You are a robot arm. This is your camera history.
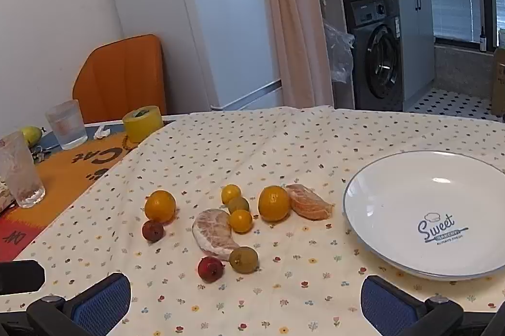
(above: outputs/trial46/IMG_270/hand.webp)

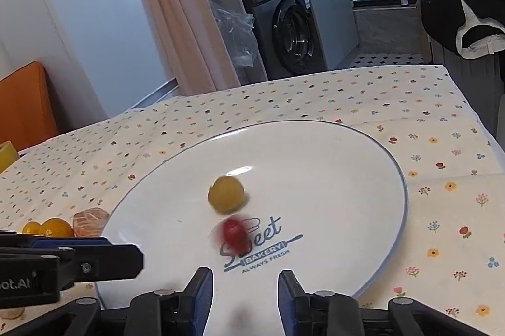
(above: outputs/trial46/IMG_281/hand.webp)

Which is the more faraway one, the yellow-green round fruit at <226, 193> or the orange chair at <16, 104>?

the orange chair

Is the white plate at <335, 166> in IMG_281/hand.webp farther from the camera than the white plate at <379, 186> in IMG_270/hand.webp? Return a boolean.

false

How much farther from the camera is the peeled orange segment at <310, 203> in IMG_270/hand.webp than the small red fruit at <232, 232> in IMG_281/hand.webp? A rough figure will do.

7 inches

